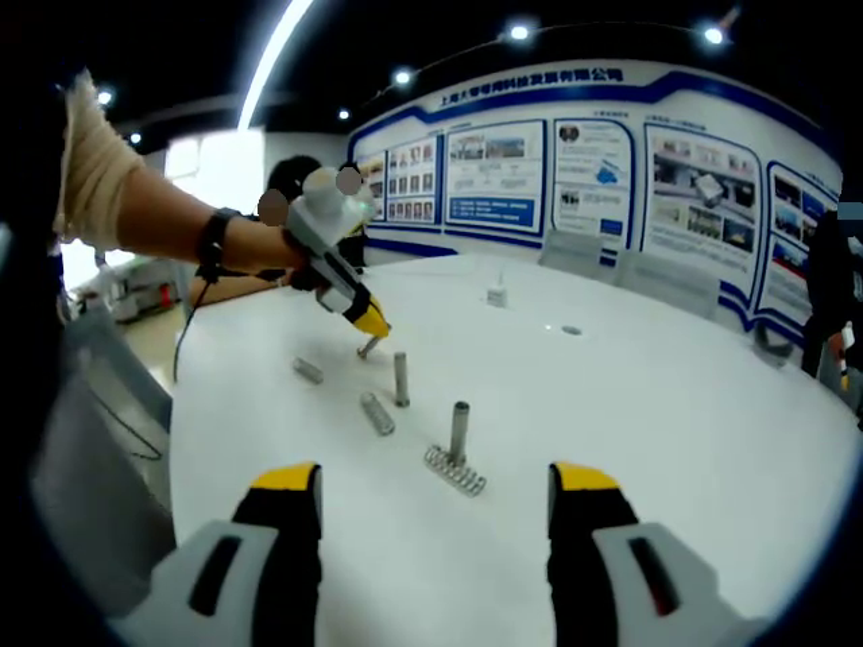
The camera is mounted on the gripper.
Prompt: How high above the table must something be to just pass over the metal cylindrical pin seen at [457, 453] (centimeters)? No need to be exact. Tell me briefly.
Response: Its top is 5 centimeters up.

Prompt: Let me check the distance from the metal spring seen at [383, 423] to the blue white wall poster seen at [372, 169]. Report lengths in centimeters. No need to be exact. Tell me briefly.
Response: Looks like 433 centimeters.

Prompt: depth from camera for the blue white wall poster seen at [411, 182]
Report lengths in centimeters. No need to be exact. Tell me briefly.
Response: About 310 centimeters.

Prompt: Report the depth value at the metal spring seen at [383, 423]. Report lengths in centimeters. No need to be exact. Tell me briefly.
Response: Somewhere near 24 centimeters.

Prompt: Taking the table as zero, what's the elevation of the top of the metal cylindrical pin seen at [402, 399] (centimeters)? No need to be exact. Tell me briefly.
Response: Its top is 5 centimeters up.

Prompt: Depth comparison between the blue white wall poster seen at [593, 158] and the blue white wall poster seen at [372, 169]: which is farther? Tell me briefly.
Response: The blue white wall poster seen at [372, 169], by depth.

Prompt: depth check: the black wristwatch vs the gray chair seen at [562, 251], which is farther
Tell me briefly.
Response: I'd go with the gray chair.

